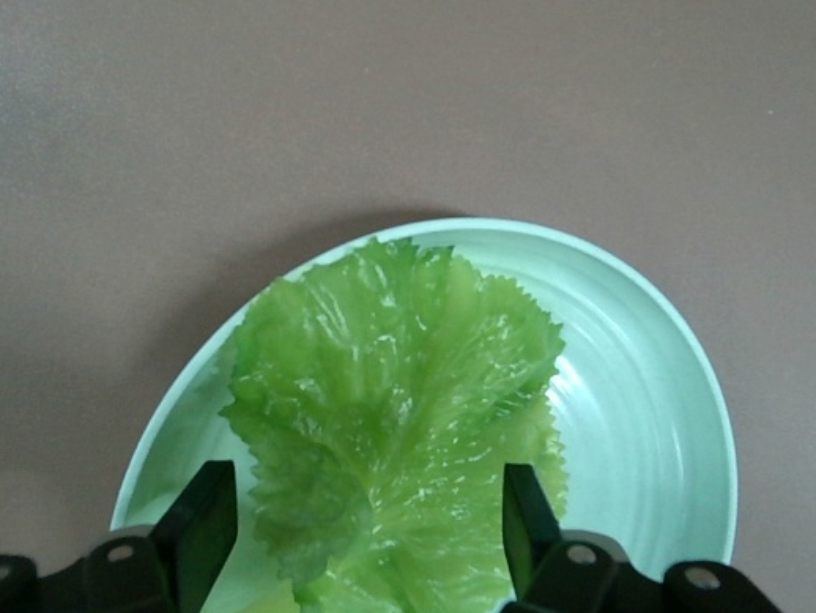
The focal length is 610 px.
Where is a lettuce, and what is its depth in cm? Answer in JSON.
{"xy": [393, 371], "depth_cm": 14.5}
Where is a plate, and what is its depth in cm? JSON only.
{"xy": [634, 390], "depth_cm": 20.4}
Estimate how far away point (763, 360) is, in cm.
24.0
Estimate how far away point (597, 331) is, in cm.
19.7
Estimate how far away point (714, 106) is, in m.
0.223
